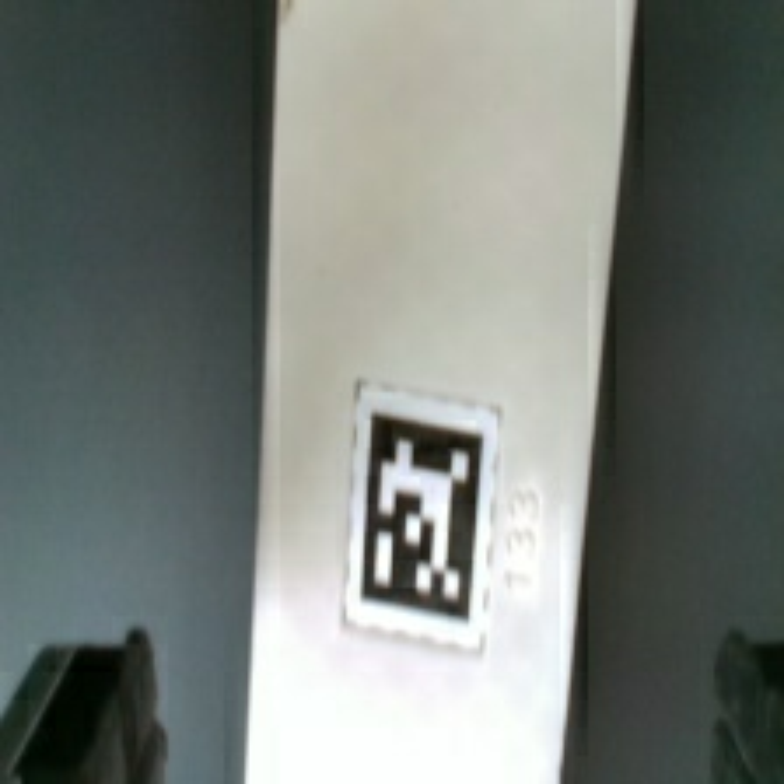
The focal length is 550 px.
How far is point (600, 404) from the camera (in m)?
0.129
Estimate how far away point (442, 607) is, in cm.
10.3
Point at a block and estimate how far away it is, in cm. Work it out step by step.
Position in the image: (439, 351)
Endpoints: (265, 384), (597, 398)
Span in the image = sqrt((597 - 265)**2 + (398 - 384)**2) = 332 px
Real span ~ 6.0 cm
Distance from the camera = focal length * real span / span in the image = 550 * 6.0 / 332 = 9.9 cm
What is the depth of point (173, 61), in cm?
12.4
